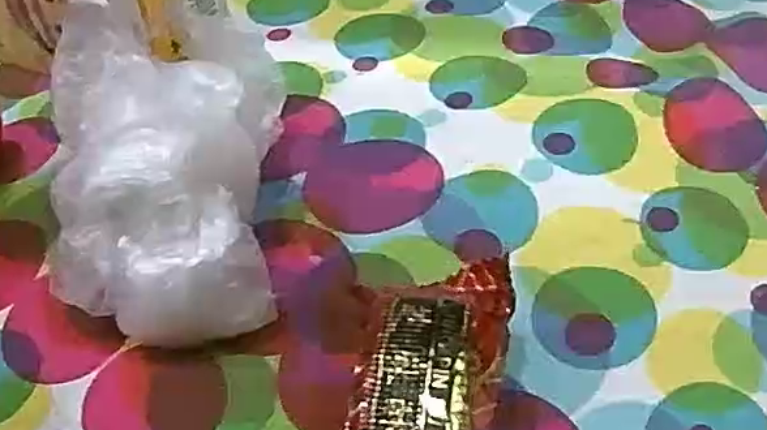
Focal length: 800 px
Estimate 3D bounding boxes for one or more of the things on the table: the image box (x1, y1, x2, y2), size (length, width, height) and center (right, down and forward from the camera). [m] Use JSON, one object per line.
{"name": "crumpled clear plastic bag", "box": [48, 0, 286, 347], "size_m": [0.076, 0.042, 0.041], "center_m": [-0.042, -0.012, 0.156]}

